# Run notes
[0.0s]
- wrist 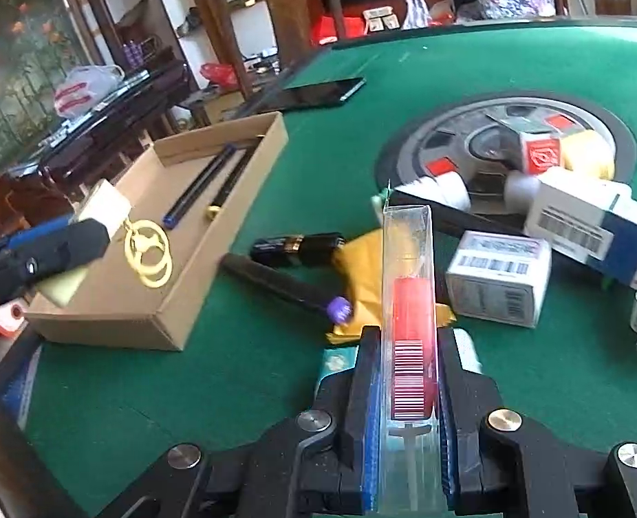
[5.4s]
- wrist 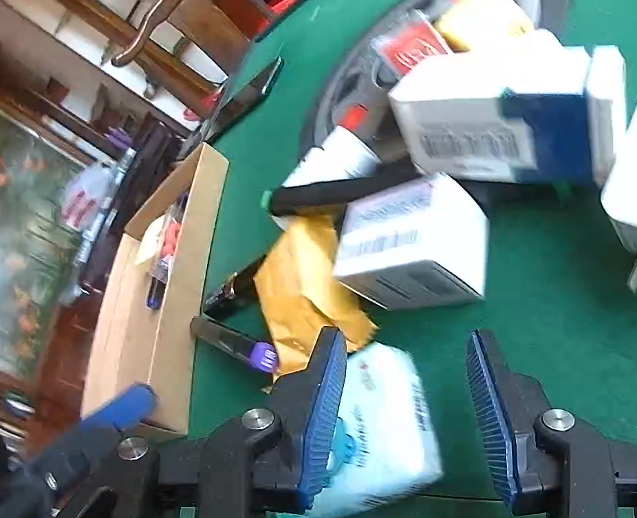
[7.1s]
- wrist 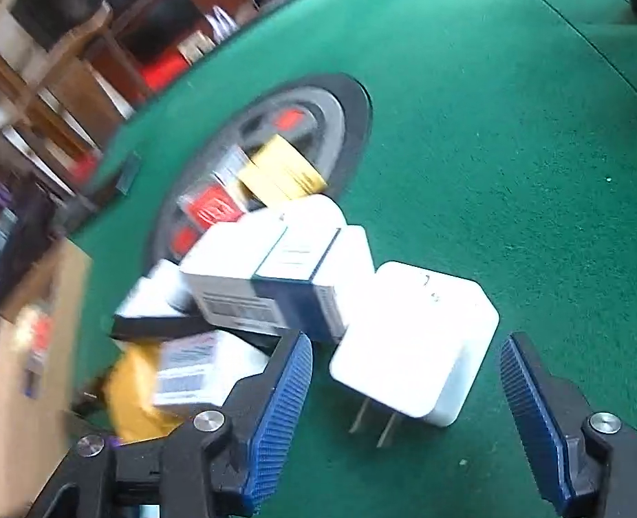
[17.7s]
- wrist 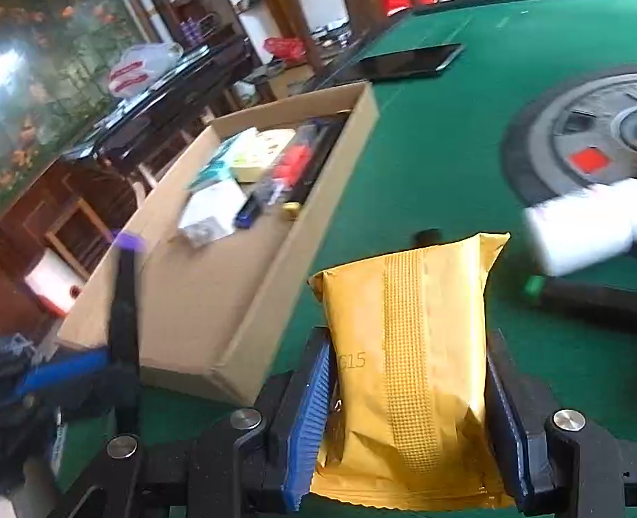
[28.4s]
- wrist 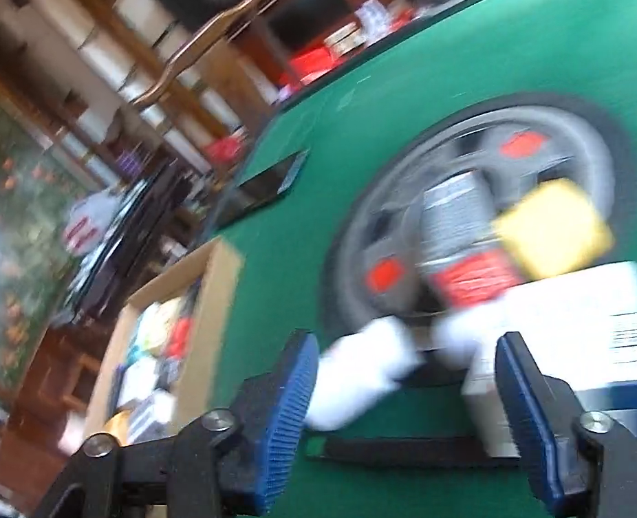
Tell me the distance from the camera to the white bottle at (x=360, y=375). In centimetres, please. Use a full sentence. The white bottle at (x=360, y=375) has a depth from the camera of 19 cm.
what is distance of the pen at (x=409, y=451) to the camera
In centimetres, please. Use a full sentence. The depth of the pen at (x=409, y=451) is 17 cm.
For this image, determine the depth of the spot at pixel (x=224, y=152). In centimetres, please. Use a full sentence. Measured from the camera, the spot at pixel (x=224, y=152) is 276 cm away.
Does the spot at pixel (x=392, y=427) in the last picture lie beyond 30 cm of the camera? no
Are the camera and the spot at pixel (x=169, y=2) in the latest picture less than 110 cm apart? no
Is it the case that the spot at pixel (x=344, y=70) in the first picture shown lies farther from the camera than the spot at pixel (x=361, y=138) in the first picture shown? yes
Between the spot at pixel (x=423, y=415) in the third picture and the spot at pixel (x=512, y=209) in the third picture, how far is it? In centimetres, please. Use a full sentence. A string stretched from the spot at pixel (x=512, y=209) in the third picture to the spot at pixel (x=423, y=415) in the third picture would measure 10 cm.
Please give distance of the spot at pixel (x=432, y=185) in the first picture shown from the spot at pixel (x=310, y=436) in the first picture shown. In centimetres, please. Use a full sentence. The 3D distance between the spot at pixel (x=432, y=185) in the first picture shown and the spot at pixel (x=310, y=436) in the first picture shown comes to 22 cm.
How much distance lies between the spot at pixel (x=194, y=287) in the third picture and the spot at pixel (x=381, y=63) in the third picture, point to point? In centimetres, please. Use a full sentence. Measured point to point, the spot at pixel (x=194, y=287) in the third picture and the spot at pixel (x=381, y=63) in the third picture are 22 cm apart.
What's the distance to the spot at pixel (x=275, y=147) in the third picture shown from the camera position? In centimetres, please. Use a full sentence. From the look of it, the spot at pixel (x=275, y=147) in the third picture shown is 23 cm from the camera.
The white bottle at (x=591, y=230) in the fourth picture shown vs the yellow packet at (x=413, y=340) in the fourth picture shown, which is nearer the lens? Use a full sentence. Of the white bottle at (x=591, y=230) in the fourth picture shown and the yellow packet at (x=413, y=340) in the fourth picture shown, the one in front from the camera's view is the yellow packet.
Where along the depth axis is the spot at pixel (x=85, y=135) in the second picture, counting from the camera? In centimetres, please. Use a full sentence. In camera coordinates, the spot at pixel (x=85, y=135) in the second picture has a depth of 306 cm.
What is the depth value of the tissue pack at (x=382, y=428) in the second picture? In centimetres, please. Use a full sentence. The tissue pack at (x=382, y=428) in the second picture appears at a camera distance of 12 cm.
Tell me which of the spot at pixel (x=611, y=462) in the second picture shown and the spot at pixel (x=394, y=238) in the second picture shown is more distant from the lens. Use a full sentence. Of the pair the spot at pixel (x=611, y=462) in the second picture shown and the spot at pixel (x=394, y=238) in the second picture shown, the one farther out is the spot at pixel (x=394, y=238) in the second picture shown.
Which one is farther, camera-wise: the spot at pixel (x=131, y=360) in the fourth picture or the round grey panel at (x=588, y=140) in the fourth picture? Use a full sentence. Given the spot at pixel (x=131, y=360) in the fourth picture and the round grey panel at (x=588, y=140) in the fourth picture, the farther one from the lens is the round grey panel at (x=588, y=140) in the fourth picture.
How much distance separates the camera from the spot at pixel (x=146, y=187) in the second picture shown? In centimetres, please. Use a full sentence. The z-distance from the camera to the spot at pixel (x=146, y=187) in the second picture shown is 176 cm.
